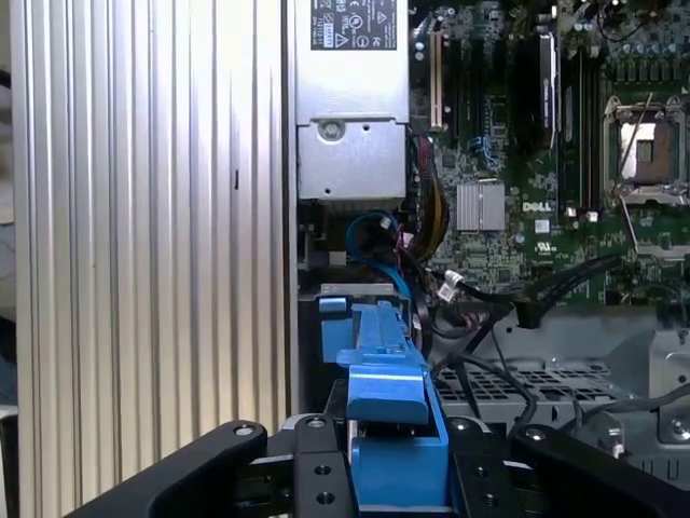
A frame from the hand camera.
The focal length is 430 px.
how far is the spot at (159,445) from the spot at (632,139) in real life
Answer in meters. 0.512 m
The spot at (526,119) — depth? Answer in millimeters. 339 mm
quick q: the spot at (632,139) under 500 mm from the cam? yes
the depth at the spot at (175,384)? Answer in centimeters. 41.7 cm
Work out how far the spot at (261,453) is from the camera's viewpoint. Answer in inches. 4.2 in
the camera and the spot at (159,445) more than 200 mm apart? yes
